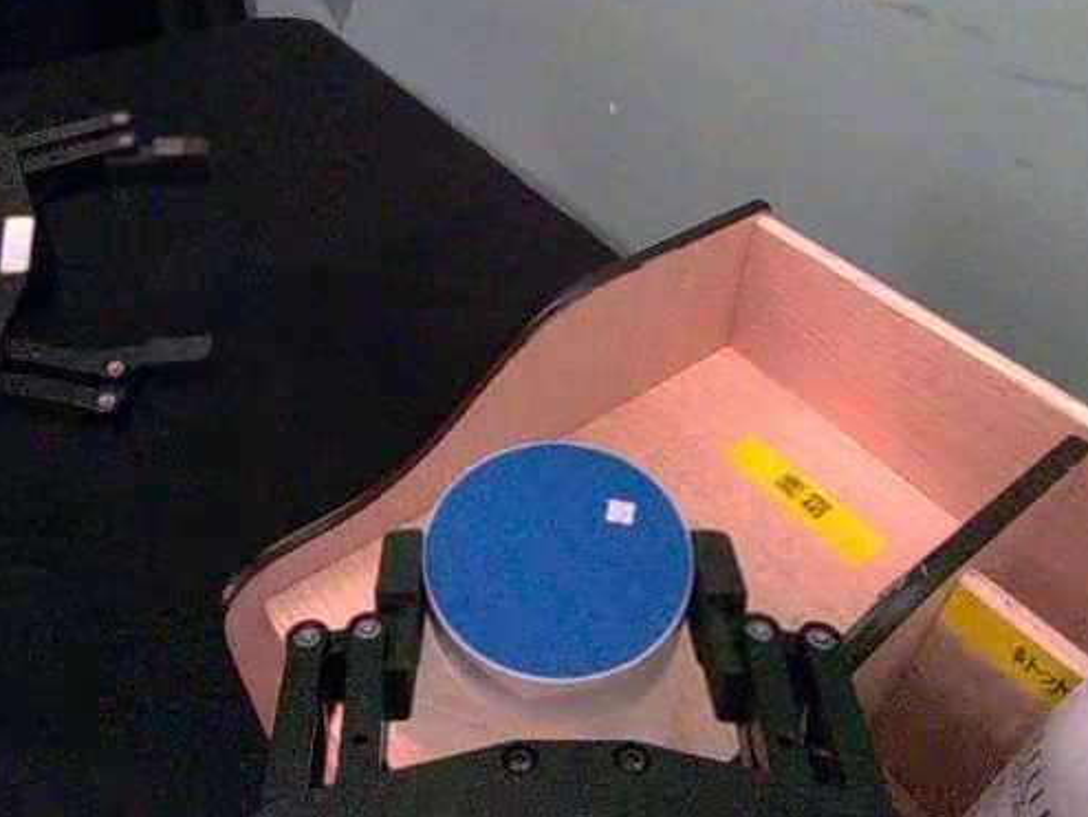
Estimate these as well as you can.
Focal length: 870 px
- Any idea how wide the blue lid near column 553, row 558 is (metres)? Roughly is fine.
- 0.05 m
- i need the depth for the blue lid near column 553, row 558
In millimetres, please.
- 149 mm
